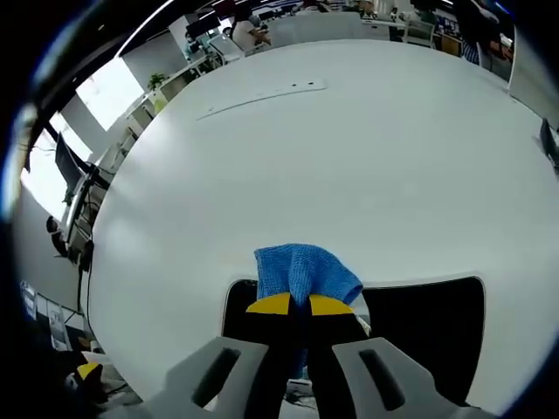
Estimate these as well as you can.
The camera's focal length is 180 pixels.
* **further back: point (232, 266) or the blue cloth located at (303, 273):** point (232, 266)
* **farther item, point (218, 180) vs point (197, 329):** point (218, 180)
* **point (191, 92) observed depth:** 551 millimeters
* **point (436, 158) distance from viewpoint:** 161 millimeters
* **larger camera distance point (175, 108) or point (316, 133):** point (175, 108)
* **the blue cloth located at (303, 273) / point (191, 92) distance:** 800 millimeters
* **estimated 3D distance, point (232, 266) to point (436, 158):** 255 millimeters
